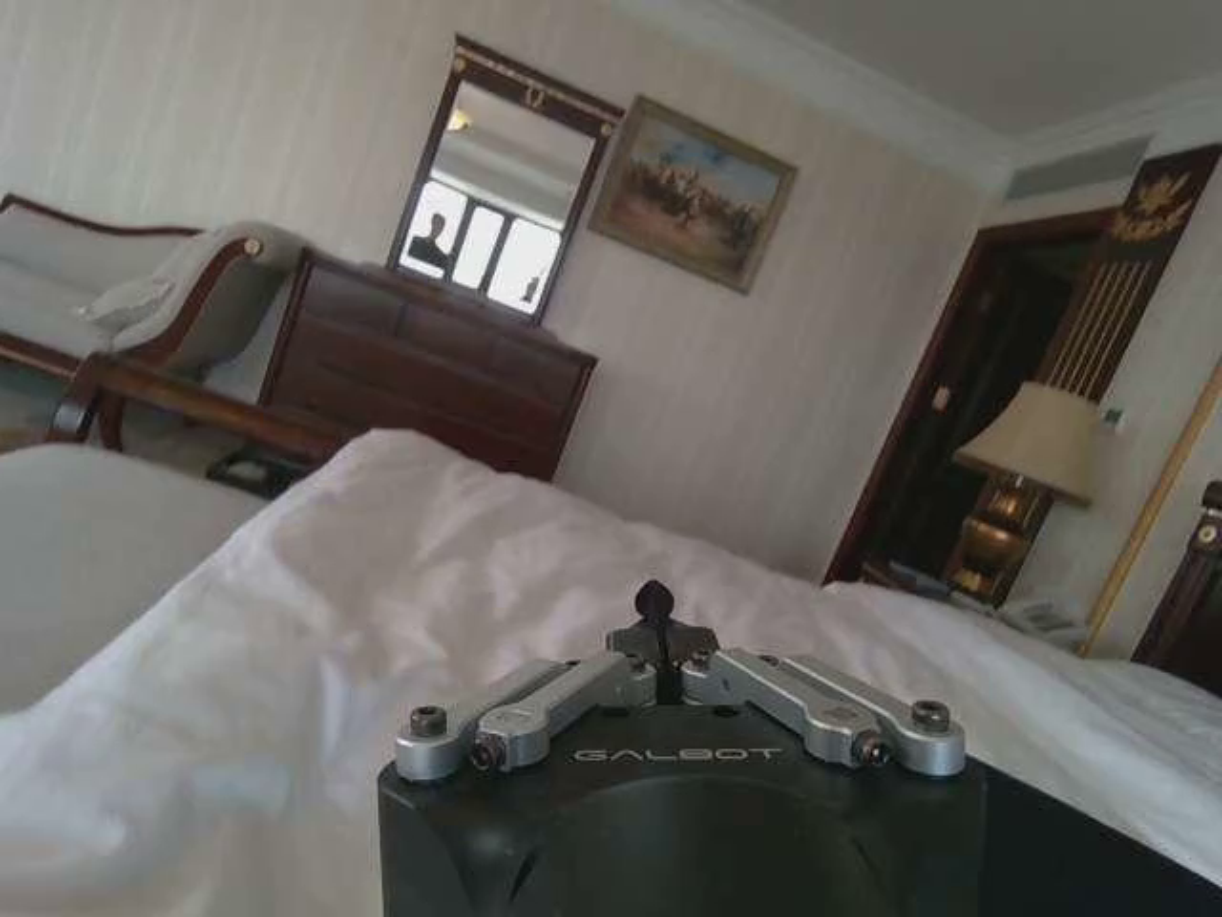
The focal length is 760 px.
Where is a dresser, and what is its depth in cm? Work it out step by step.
Position in the image: (379, 348)
Edges: (282, 326), (574, 415)
Size in the image = √((574 - 282)² + (415 - 326)²) = 305 px
True size ≈ 112.6 cm
Depth = focal length · true size / size in the image = 760 · 112.6 / 305 = 280.6 cm
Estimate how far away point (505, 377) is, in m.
2.908
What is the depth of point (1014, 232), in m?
3.303
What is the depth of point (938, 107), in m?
3.390
